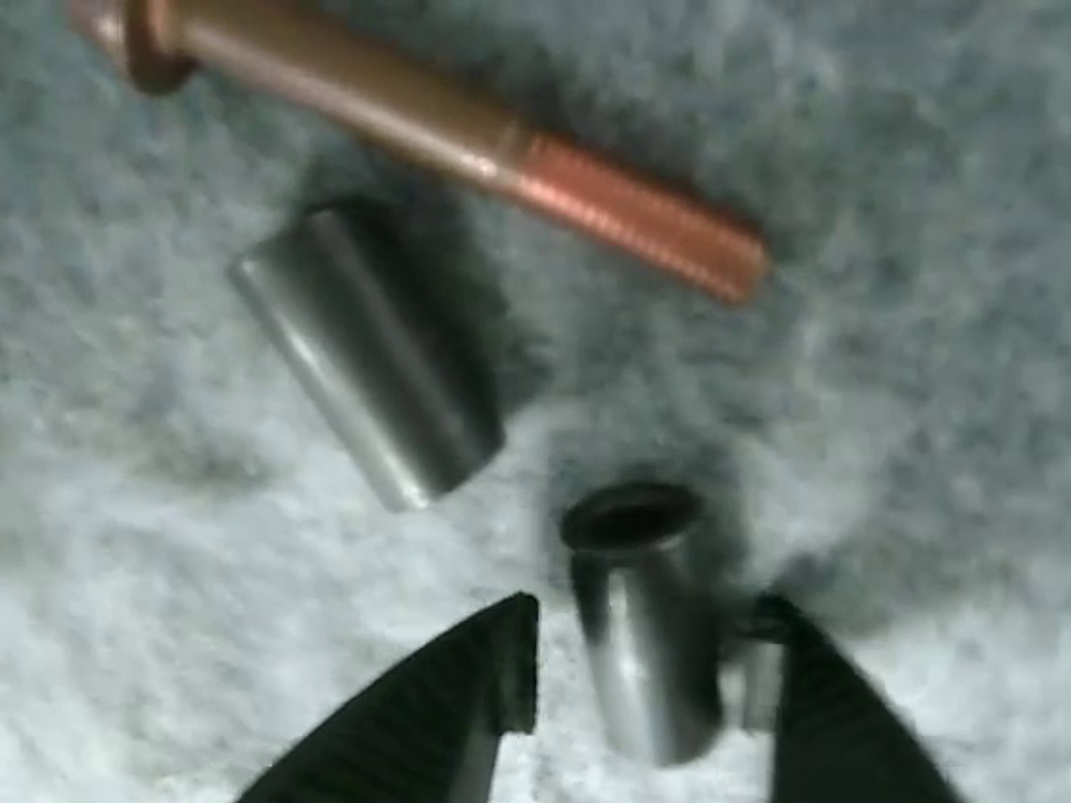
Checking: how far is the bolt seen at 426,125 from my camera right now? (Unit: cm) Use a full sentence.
Measured from the camera, the bolt seen at 426,125 is 7.6cm away.
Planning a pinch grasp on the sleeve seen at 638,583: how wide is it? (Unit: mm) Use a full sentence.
The real width of the sleeve seen at 638,583 is roughly 15mm.
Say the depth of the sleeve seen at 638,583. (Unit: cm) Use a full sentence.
Relative to the camera, the sleeve seen at 638,583 sits at a depth of 9.1cm.
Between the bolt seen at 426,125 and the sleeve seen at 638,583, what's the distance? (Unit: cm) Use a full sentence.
The 3D distance between the bolt seen at 426,125 and the sleeve seen at 638,583 comes to 4.9cm.
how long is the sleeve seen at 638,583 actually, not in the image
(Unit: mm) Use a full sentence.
Based on the photo, the length of the sleeve seen at 638,583 is estimated at 33mm.
